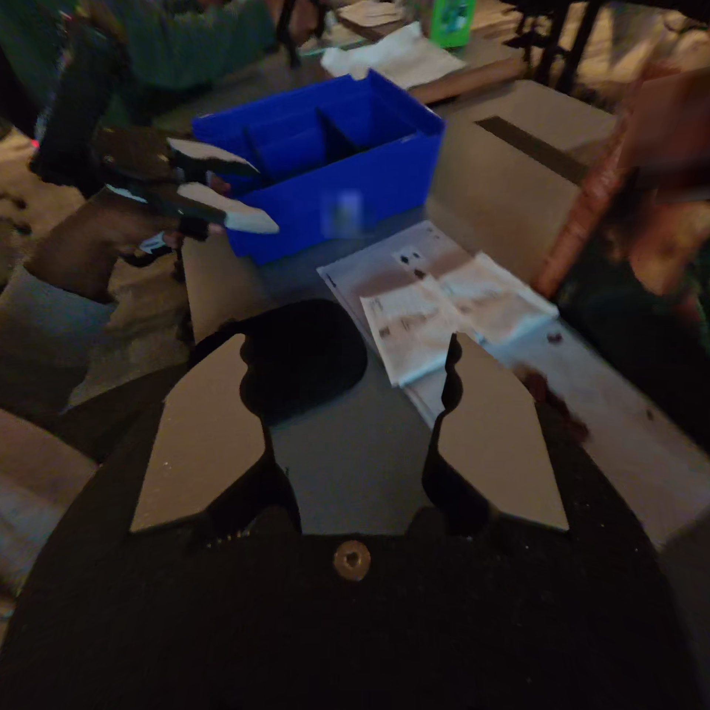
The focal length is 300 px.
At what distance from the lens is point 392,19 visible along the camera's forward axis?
0.835 metres

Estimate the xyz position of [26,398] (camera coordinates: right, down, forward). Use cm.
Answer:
(-31.5, 4.2, 28.5)

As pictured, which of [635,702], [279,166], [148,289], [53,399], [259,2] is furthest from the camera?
[148,289]

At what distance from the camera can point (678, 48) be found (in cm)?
209.5

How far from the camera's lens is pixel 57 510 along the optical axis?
9.30 inches

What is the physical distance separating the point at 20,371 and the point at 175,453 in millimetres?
339

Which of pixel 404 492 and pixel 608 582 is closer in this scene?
pixel 608 582

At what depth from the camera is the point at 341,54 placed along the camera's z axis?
604mm

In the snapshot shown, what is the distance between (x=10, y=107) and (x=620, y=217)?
105.5 centimetres

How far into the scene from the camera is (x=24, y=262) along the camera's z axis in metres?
0.270

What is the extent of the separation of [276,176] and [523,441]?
0.559 metres

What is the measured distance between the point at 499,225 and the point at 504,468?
423 mm

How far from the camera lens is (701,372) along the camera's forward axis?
216 mm

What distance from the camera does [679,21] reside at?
2.279m

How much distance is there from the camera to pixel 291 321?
0.330m

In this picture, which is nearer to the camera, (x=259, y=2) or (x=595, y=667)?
(x=595, y=667)

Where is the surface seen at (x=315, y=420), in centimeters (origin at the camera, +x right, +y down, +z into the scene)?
(-3.8, 6.2, 28.5)
